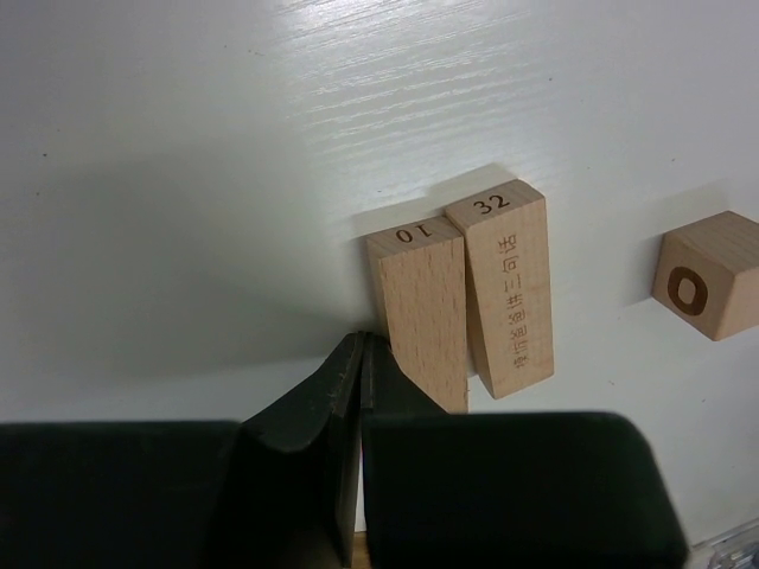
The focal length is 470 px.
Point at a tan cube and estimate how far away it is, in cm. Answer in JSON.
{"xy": [707, 273], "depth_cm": 15.3}
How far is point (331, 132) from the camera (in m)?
0.11
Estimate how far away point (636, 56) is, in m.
0.12
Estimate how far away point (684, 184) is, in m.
0.15
